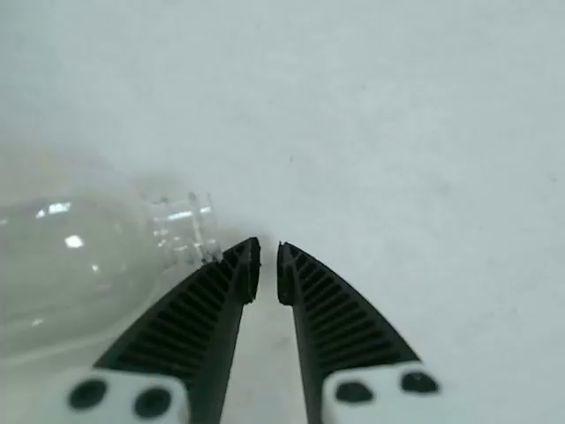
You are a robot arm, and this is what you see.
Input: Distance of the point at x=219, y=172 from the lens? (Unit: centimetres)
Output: 16.4 cm.
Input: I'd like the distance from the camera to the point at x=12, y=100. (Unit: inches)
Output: 5.8 in.
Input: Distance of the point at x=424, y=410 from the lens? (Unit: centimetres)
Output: 7.2 cm.
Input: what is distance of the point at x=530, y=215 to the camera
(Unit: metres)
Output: 0.195 m.
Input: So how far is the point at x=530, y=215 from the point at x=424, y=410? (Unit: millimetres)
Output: 158 mm.
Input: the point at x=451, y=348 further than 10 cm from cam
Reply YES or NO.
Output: YES.
